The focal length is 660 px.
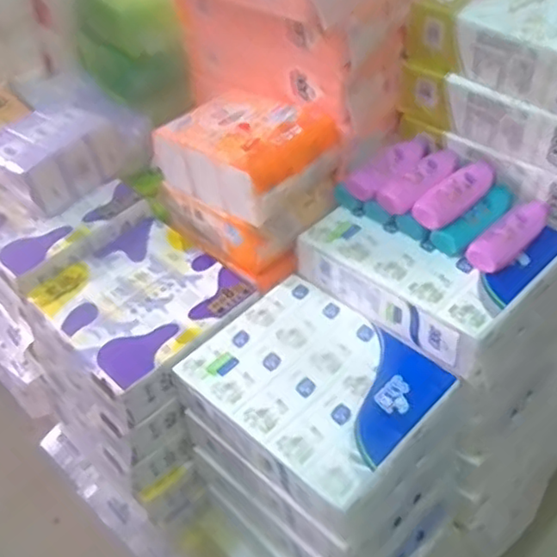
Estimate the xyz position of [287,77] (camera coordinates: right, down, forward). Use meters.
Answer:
(0.015, -0.320, 1.045)

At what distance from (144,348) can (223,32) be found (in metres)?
0.527

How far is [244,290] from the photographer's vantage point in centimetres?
104.3

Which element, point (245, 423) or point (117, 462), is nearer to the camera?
point (245, 423)

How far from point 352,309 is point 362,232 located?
0.119 metres

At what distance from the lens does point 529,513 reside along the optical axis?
1196 millimetres

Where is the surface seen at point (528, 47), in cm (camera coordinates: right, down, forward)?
(33.6, -31.1, 88.9)

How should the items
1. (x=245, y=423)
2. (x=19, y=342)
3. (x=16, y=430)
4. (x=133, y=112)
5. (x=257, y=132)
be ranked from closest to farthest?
(x=245, y=423) < (x=257, y=132) < (x=19, y=342) < (x=133, y=112) < (x=16, y=430)

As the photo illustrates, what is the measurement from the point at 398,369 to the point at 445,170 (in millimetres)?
317

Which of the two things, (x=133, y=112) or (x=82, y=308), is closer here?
(x=82, y=308)

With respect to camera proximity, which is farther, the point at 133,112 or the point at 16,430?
the point at 16,430

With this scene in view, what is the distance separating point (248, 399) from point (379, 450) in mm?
189

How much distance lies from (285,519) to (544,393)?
50.7cm

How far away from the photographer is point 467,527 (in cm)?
109.8

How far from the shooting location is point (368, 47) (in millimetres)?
1007

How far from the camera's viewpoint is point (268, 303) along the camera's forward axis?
1037 millimetres

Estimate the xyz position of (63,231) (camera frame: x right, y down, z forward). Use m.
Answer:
(-0.365, -0.080, 1.107)

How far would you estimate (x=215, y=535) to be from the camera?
45.15 inches

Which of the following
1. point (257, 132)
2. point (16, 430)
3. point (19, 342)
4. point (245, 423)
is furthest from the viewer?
point (16, 430)

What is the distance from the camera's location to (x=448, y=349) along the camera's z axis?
89.6cm

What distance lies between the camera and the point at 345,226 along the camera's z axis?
102.1 centimetres

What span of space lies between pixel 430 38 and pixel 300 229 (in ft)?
1.174

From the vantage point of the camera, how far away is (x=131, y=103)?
137.8 centimetres
